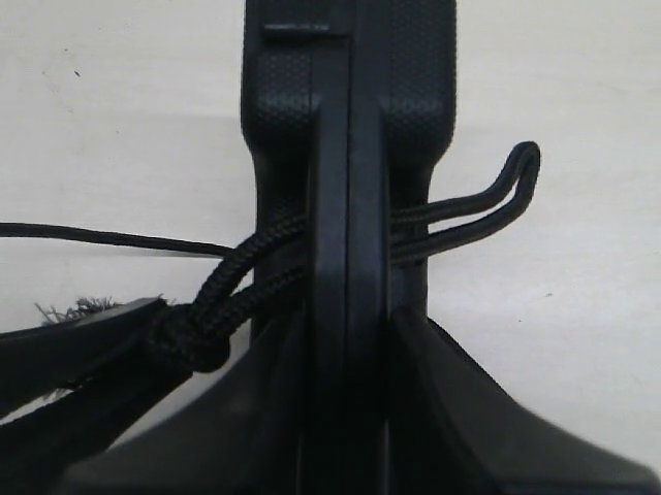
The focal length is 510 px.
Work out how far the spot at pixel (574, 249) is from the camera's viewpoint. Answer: 34.9 cm
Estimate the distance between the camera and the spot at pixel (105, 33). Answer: 37.8 cm
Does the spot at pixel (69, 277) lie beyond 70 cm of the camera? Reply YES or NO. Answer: NO
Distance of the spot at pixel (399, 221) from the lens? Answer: 14.6 cm
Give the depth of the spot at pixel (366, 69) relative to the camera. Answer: 12.7 cm
